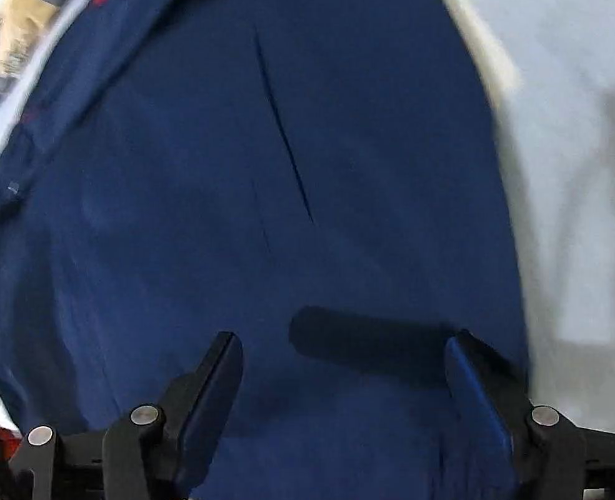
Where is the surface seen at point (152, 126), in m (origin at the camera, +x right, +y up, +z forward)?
(-0.092, 0.071, 0.204)

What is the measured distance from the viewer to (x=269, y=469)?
0.466ft

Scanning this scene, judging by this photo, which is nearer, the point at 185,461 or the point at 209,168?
the point at 185,461

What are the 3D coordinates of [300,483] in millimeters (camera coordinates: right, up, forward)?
(-5, -94, 134)

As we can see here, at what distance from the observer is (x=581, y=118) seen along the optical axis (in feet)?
0.326

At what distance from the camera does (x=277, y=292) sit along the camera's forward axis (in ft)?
0.480

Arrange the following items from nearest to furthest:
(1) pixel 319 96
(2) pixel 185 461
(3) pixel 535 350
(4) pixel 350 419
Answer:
(2) pixel 185 461, (3) pixel 535 350, (4) pixel 350 419, (1) pixel 319 96

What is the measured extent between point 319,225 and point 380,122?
1.76 inches

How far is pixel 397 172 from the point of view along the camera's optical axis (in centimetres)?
13.0

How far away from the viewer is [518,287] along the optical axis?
0.349 feet

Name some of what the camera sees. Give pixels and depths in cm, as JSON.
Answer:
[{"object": "shirt", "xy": [255, 182], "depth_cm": 15.8}]

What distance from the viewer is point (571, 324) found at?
9.6cm

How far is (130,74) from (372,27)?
186 millimetres

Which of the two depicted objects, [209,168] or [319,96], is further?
[209,168]

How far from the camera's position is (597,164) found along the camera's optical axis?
3.77 inches

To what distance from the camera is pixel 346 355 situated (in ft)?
0.429

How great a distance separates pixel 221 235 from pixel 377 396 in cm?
9.1

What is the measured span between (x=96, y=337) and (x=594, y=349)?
0.808ft
